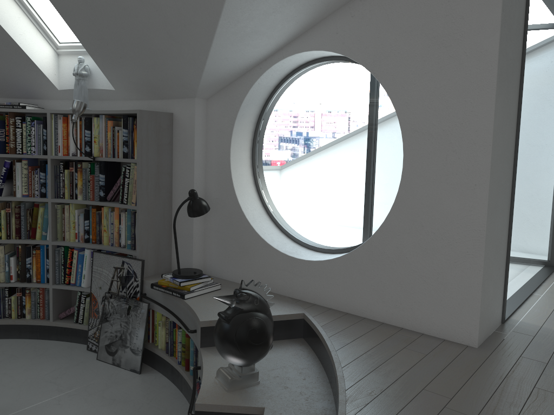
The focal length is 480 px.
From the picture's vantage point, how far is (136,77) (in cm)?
392

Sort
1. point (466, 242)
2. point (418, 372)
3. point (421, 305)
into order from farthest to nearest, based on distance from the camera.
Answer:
point (421, 305) > point (466, 242) > point (418, 372)

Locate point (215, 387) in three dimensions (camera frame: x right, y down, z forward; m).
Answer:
(-0.33, 1.02, 2.53)

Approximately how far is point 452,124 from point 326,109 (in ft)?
104

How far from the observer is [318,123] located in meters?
34.0

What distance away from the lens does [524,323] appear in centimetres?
313

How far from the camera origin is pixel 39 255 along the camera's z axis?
4.28 meters

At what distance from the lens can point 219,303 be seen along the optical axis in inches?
131

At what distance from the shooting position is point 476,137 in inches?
105

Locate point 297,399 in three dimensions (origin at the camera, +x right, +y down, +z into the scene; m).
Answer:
(0.10, 1.05, 2.43)

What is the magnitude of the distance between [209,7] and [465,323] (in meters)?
2.35

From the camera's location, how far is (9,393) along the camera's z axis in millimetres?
3387

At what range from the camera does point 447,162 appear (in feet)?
9.06

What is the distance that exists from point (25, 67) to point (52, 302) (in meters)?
2.06

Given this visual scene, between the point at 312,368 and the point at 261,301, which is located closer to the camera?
the point at 261,301

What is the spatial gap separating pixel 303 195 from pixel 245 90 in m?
20.3

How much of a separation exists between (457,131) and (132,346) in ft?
9.44

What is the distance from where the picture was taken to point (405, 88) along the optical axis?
289cm

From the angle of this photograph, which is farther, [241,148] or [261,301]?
[241,148]

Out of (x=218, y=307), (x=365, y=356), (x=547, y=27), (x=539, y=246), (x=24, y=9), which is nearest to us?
(x=365, y=356)

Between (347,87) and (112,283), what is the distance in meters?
31.6

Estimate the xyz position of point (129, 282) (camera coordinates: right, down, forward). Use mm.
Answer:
(-1199, 731, 3900)

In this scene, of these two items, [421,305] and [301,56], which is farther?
[301,56]
